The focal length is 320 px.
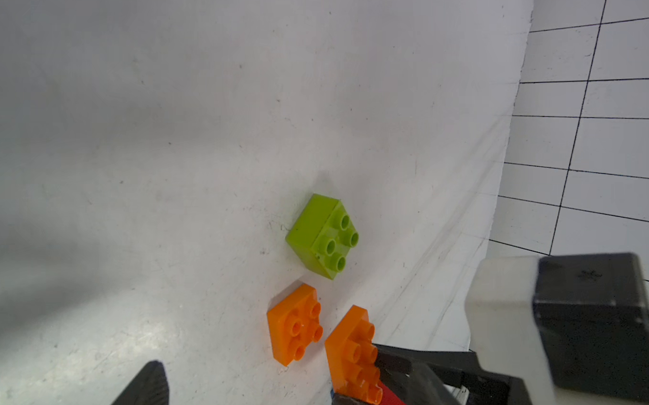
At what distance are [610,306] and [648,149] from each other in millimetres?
603

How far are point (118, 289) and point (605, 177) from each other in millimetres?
689

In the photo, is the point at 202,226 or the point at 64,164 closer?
the point at 64,164

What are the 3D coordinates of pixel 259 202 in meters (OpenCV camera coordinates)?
(-0.032, 0.000, 0.155)

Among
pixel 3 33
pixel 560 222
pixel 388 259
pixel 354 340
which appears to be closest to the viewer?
pixel 3 33

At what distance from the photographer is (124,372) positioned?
115 mm

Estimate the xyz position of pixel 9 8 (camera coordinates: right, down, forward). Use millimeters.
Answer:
(-80, -46, 73)

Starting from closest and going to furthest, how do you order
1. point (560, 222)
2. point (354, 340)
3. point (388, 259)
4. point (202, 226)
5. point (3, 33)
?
point (3, 33) < point (202, 226) < point (354, 340) < point (388, 259) < point (560, 222)

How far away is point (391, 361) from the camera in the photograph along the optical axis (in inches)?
7.97

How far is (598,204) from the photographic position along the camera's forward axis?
0.57m

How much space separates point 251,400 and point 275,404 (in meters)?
0.03

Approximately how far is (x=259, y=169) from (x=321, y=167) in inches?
1.91

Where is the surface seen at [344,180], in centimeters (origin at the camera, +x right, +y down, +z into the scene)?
(1.2, -1.4, 21.2)

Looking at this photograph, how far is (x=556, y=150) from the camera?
59.5 cm

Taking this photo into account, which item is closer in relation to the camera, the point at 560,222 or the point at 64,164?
the point at 64,164

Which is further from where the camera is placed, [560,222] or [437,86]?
[560,222]

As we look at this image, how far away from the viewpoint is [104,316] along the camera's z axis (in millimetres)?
106

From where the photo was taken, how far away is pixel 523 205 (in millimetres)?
627

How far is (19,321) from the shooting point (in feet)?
0.28

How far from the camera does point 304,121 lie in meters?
0.17

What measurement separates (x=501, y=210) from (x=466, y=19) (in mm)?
414

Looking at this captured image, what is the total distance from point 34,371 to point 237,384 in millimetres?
96

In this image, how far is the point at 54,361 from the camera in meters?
0.10
